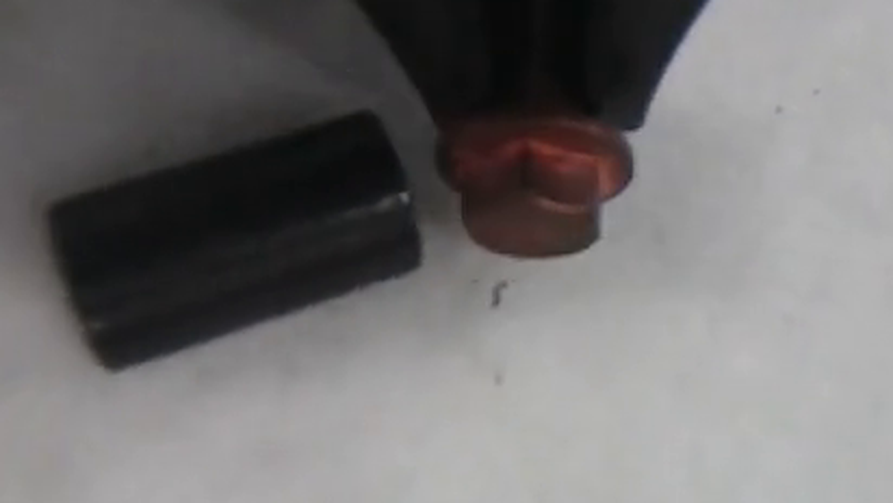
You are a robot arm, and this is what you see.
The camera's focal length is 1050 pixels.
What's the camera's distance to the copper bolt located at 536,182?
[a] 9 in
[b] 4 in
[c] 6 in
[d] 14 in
[b] 4 in
